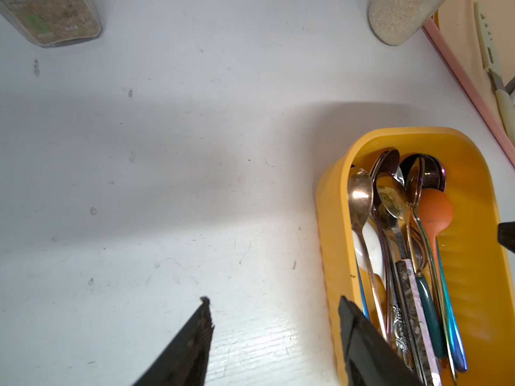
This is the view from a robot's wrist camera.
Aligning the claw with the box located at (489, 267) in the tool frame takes 0.201 meters to the right and 0.065 meters down.
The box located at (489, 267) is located 0.228 meters from the end effector's fingertips.
